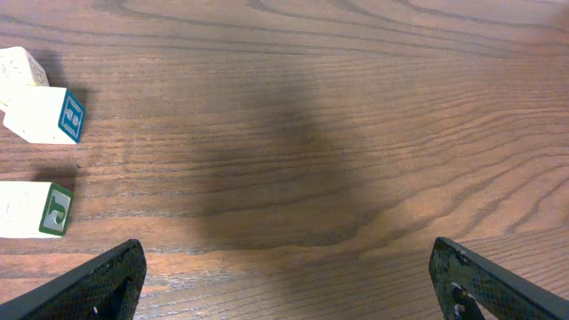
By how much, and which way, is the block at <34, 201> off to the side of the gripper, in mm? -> Left by 146 millimetres.
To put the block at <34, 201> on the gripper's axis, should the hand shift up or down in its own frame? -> Down.
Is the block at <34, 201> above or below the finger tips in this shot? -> Above.
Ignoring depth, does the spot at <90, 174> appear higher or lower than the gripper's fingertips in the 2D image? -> Higher.
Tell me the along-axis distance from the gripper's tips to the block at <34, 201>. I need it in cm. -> 7.0 centimetres.
